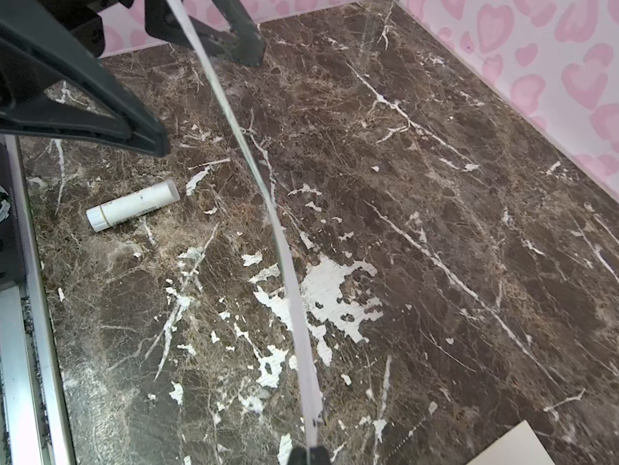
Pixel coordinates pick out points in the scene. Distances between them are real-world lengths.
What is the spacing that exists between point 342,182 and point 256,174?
115mm

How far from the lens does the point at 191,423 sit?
1.010 feet

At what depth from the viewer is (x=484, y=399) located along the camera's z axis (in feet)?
1.12

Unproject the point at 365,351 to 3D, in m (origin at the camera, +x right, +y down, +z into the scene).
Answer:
(0.057, 0.114, 0.354)

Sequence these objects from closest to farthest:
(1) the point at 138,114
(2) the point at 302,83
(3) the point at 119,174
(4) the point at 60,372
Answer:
(1) the point at 138,114, (4) the point at 60,372, (3) the point at 119,174, (2) the point at 302,83

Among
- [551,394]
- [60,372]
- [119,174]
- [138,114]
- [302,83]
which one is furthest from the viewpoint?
[302,83]

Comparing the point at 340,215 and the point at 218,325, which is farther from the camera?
the point at 340,215

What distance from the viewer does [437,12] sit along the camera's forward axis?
0.69 m

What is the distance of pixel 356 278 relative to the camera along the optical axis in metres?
0.40

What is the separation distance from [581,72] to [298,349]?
1.813 feet

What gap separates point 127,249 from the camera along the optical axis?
1.273 ft

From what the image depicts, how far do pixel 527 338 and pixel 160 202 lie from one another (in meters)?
0.43

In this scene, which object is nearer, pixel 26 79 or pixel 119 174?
pixel 26 79

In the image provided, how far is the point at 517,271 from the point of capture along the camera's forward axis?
42.2cm

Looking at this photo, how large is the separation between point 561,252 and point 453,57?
0.38m

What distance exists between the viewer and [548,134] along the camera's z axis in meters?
0.58

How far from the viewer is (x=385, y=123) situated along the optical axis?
53.4cm

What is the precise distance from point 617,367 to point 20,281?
0.63 metres

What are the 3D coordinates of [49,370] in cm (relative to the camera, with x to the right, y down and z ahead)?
(-24.0, 12.0, 31.8)

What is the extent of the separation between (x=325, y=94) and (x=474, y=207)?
276 millimetres

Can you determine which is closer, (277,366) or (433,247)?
(277,366)

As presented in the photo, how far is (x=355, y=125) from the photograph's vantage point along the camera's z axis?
0.53 metres

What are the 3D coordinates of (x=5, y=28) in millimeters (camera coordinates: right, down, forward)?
(-92, -58, 106)
